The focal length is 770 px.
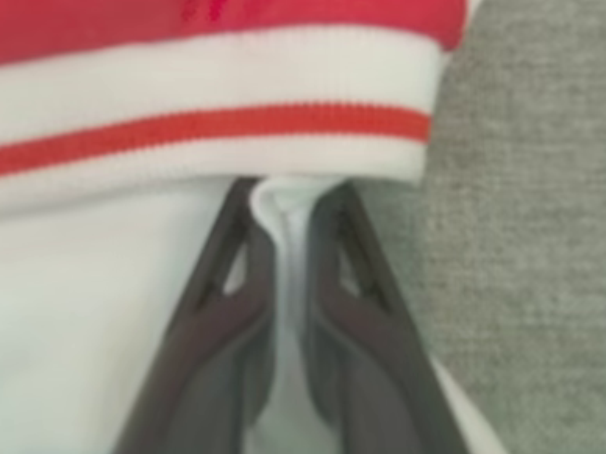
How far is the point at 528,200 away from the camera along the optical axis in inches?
4.03

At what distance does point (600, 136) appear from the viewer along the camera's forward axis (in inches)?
4.01

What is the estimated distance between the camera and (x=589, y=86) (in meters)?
0.10

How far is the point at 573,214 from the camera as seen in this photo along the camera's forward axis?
102 millimetres

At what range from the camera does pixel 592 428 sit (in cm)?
10.1

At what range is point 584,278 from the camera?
0.10 metres

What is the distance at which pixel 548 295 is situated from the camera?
102 mm
